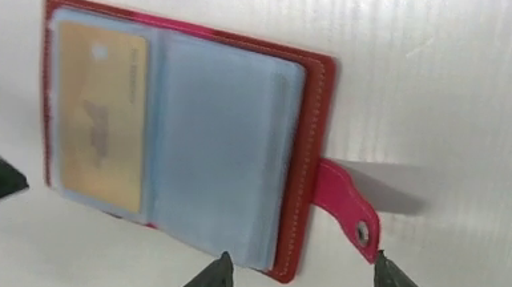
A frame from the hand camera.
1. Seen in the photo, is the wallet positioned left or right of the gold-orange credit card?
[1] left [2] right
2
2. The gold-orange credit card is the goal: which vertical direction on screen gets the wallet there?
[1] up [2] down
1
